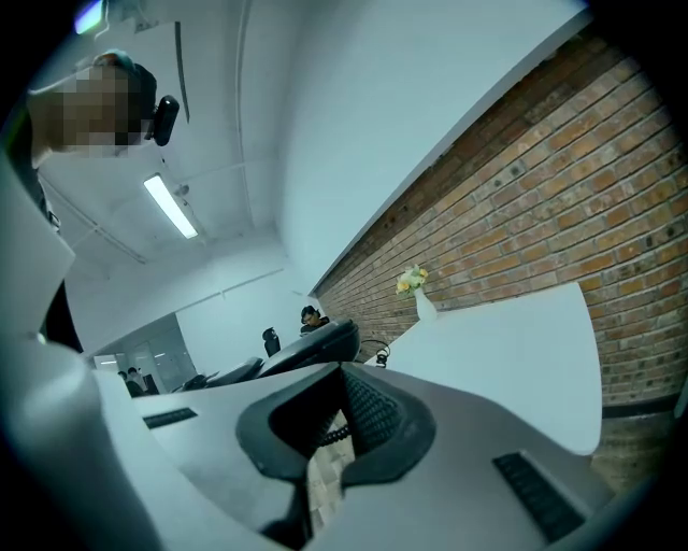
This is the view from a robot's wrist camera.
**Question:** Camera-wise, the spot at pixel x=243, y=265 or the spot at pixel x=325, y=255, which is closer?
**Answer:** The spot at pixel x=325, y=255.

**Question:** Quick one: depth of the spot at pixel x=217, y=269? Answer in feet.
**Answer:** 8.4 ft.

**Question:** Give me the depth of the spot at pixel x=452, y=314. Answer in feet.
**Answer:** 2.4 ft.

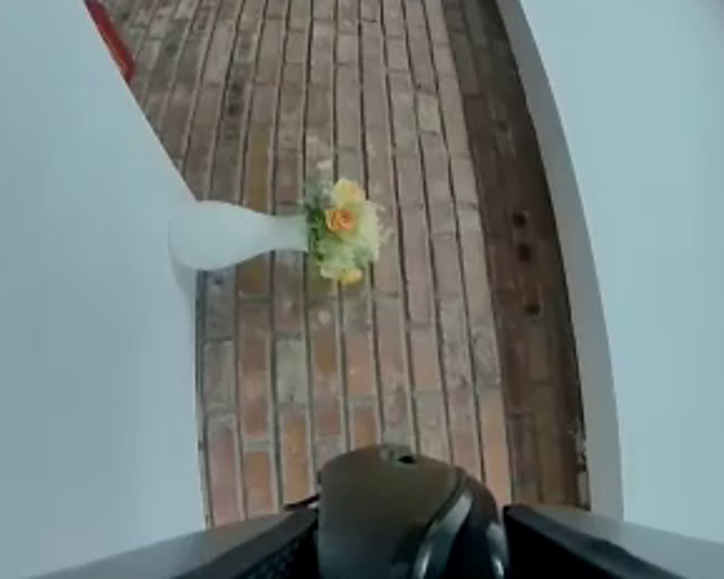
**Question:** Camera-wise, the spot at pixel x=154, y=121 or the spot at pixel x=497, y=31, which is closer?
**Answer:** The spot at pixel x=154, y=121.

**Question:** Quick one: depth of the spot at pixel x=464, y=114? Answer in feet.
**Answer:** 2.6 ft.

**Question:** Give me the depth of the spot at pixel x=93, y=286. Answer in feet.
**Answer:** 1.1 ft.

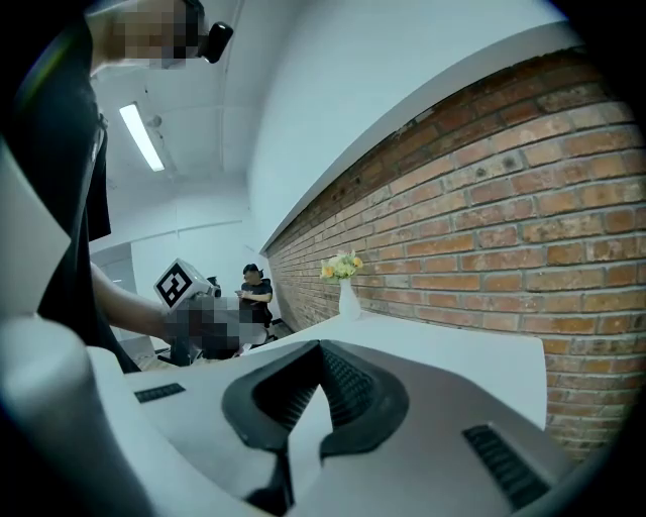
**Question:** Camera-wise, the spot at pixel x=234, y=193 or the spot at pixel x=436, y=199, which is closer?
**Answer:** The spot at pixel x=436, y=199.

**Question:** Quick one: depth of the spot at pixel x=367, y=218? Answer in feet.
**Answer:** 2.1 ft.

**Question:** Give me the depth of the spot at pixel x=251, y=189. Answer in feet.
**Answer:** 7.3 ft.

